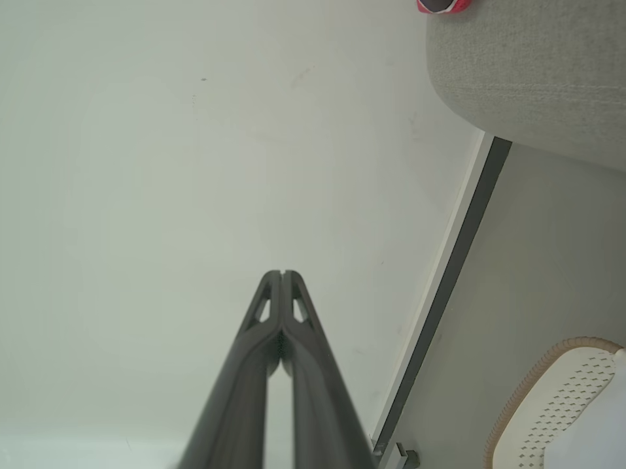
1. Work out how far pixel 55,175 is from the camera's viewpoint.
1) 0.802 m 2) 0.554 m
2)
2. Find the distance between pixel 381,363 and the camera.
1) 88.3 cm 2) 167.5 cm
1)
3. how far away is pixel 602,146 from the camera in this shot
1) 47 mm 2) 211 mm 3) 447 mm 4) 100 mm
2)
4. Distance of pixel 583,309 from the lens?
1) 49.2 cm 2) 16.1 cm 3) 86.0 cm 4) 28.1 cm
1)
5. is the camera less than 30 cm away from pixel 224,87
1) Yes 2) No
2)
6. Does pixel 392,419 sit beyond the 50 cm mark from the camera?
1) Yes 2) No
1)
